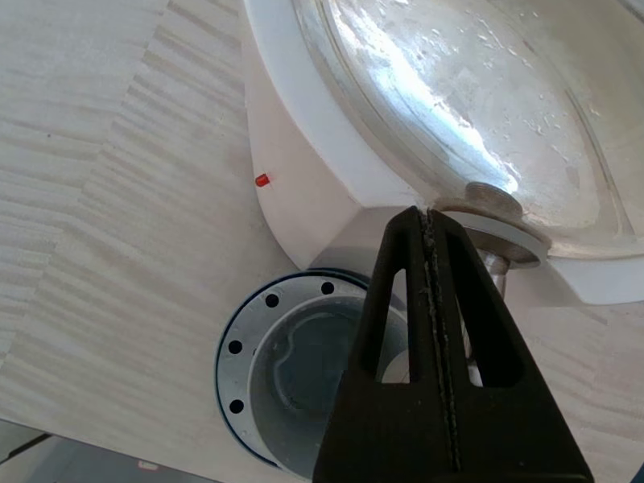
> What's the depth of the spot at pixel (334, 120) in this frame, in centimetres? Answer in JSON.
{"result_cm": 13.3}
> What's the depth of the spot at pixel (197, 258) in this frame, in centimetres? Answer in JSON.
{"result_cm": 36.2}
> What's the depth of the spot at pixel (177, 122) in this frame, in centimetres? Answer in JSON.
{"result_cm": 37.3}
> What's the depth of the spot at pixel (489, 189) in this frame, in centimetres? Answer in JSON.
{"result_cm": 12.6}
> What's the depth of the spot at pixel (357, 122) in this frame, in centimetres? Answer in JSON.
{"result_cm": 13.2}
